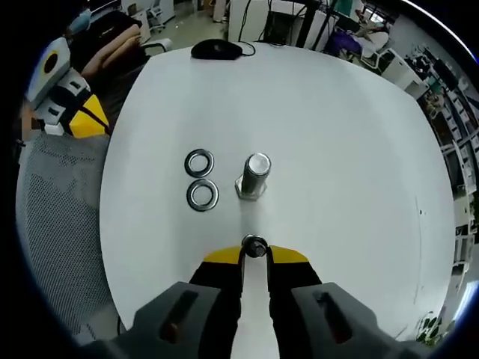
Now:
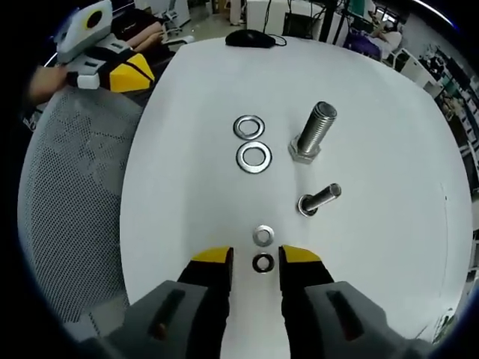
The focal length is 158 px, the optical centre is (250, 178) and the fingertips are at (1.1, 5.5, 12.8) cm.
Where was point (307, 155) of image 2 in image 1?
[251, 195]
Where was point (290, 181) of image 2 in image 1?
[235, 218]
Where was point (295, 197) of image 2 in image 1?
[240, 233]
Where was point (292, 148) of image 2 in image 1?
[237, 187]
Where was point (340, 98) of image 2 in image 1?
[306, 111]
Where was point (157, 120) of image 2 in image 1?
[120, 153]
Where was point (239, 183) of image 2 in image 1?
[188, 221]
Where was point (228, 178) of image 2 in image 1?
[180, 215]
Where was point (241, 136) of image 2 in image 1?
[192, 173]
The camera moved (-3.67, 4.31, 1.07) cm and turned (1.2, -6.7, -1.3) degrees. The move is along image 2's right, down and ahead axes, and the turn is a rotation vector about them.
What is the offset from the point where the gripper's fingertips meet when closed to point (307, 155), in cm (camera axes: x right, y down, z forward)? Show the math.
Same point in image 1: (251, 195)
Lens distortion: small
Corrected for the turn = (251, 195) rotated by (-1.2, 6.7, 1.3) degrees = (269, 199)
Disparity in y = 199 − 155 = 44 px
Pixels from centre = 199 − 178 = 21 px
Depth = (focal length × move down − pixels from centre × move ahead) ÷ disparity = (158 × 4.31 − 21 × 1.07) ÷ 44 = (680.98 − 22.47) ÷ 44 = 658.51 ÷ 44 = 15.0 cm
Right of the camera ≈ 5.7 cm
Down from the camera ≈ -2.2 cm
From the fingertips = (right, down, depth) − fingertips = (5.7, -2.2, 15.0) − (1.1, 5.5, 12.8) = (4.6, -7.7, 2.2) cm
Would the fingertips close on that exact spot? no
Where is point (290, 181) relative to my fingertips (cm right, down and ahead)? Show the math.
Same point in image 1: (235, 218)
Lens distortion: small
Corrected for the turn = (235, 218) rotated by (-1.2, 6.7, 1.3) degrees = (253, 221)
Disparity in y = 221 − 181 = 40 px
Pixels from centre = 221 − 178 = 43 px
Depth = (focal length × move down − pixels from centre × move ahead) ÷ disparity = (158 × 4.31 − 43 × 1.07) ÷ 40 = (680.98 − 46.01) ÷ 40 = 634.97 ÷ 40 = 15.9 cm
Right of the camera = (x − centre x) × depth ÷ focal length = (290 − 250) × 15.9 ÷ 158 = 4.0 cm
Down from the camera = (y − centre y) × depth ÷ focal length = (181 − 178) × 15.9 ÷ 158 = 0.3 cm
From the fingertips = (right, down, depth) − fingertips = (4.0, 0.3, 15.9) − (1.1, 5.5, 12.8) = (2.9, -5.2, 3.1) cm
Would the fingertips close on that exact spot? no
